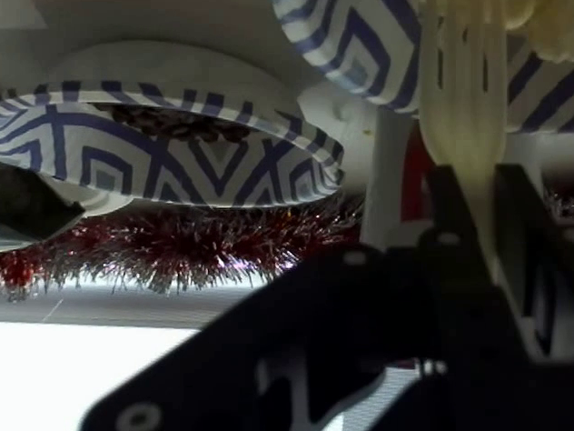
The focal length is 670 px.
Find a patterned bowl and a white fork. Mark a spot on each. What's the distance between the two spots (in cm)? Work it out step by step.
Patterned bowl: pixel (45, 133), depth ~ 29.4 cm
White fork: pixel (460, 98), depth ~ 17.2 cm
Difference in the image plane ~ 16.5 cm
Depth difference = 29.4 - 17.2 = 12.2 cm
Total distance = sqrt(difference in the image plane**2 + depth difference**2) = sqrt(16.5**2 + 12.2**2) = 20.5 cm
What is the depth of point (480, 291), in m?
0.101
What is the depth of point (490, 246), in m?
0.146
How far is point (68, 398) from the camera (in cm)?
66.0
